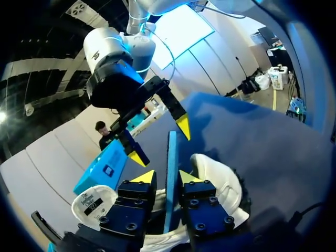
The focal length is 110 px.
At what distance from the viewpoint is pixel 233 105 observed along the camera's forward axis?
0.343 metres

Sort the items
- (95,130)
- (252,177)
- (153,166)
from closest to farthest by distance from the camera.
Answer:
(252,177), (153,166), (95,130)

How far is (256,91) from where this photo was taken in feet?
4.798

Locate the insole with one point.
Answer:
(171, 158)

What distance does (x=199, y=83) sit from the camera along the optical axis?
1.943 meters

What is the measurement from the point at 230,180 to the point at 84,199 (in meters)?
0.170

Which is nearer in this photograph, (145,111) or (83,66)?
(145,111)

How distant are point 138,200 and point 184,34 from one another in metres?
1.722

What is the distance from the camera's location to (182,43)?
1209 mm

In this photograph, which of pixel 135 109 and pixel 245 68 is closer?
pixel 135 109

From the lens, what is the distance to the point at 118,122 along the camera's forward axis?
192 mm

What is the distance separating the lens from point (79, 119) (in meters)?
2.056

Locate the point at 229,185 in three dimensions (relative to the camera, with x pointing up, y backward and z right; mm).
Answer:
(-56, -87, 61)

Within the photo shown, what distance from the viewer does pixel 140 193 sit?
0.073 metres

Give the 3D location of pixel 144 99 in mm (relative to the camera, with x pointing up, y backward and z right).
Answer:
(48, -179, -38)

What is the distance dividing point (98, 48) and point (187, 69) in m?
1.997

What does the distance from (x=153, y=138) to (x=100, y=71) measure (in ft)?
1.783

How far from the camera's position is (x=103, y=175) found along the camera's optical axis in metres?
0.421
